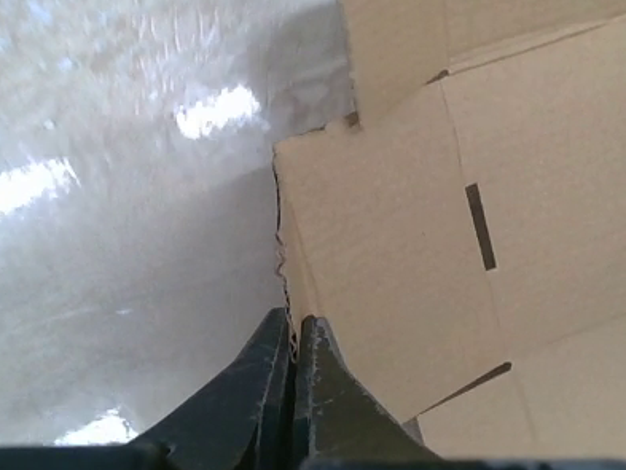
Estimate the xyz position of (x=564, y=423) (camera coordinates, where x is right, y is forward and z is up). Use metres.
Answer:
(0.087, 0.213, -0.065)

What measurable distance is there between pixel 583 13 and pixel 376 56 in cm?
7.6

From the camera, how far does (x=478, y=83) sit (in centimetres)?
18.8

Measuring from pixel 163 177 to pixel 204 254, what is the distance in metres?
0.031

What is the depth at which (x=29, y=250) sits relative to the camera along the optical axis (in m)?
0.214

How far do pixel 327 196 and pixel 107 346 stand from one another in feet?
0.338

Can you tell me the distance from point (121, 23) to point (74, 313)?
0.334 ft

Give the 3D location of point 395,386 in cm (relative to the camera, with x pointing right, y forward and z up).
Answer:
(2.6, 19.8, -4.8)

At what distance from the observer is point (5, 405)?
217mm

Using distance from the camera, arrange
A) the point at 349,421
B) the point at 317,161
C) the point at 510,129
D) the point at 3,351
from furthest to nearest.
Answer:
the point at 3,351
the point at 510,129
the point at 317,161
the point at 349,421

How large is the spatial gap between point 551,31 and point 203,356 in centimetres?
16.2

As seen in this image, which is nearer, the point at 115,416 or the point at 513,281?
the point at 513,281

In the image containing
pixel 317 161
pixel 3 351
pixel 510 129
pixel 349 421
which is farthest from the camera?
pixel 3 351

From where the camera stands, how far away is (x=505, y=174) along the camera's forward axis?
195mm

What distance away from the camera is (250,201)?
0.228 m

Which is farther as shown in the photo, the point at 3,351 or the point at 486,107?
the point at 3,351

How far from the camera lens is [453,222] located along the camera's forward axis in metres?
0.193

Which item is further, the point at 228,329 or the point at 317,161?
the point at 228,329

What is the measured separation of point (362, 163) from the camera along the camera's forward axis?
0.587 feet

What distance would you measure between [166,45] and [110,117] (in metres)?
0.032

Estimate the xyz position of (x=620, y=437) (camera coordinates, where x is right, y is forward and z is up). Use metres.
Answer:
(0.109, 0.217, -0.072)

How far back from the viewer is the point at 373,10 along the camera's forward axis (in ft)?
0.510

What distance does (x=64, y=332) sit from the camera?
0.219 m
